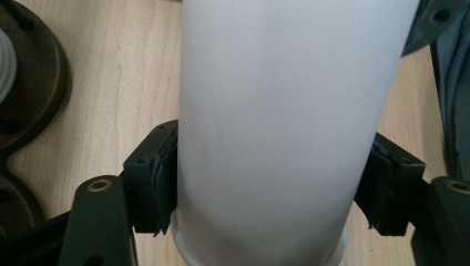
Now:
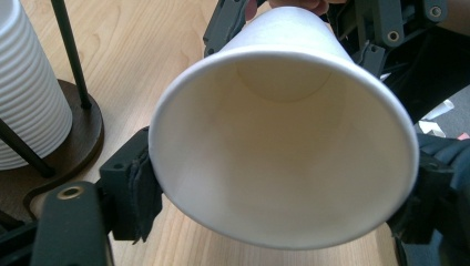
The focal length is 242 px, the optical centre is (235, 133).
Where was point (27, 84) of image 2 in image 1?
out of view
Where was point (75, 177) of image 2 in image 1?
[50, 125]
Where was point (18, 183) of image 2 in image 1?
out of view
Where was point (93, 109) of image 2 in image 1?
[38, 29]
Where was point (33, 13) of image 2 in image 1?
out of view
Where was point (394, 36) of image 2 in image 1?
moved
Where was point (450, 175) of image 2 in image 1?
on the gripper
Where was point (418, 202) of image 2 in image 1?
on the gripper
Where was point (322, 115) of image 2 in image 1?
out of view
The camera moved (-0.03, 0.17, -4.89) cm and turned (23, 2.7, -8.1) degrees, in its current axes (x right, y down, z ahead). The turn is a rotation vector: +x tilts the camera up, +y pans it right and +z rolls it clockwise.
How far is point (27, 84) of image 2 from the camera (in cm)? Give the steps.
Match in image 1: out of view, so can't triangulate
Depth by eye ≈ 13.7 cm
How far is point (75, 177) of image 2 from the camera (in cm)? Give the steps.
Match in image 1: (50, 125)
Lens distortion: small
Corrected for the turn = (50, 125) rotated by (-23, -2.7, 8.1) degrees = (18, 197)
Disparity in x = 18 − 75 = -57 px
Pixels from centre = 18 − 235 = -217 px
Depth = (focal length × move right − pixels from centre × move ahead) / disparity = (242 × (-0.03) − (-217) × (-4.89)) / (-57) = (-7.26 − 1061.13) / (-57) = -1068.39 / (-57) = 18.7 cm
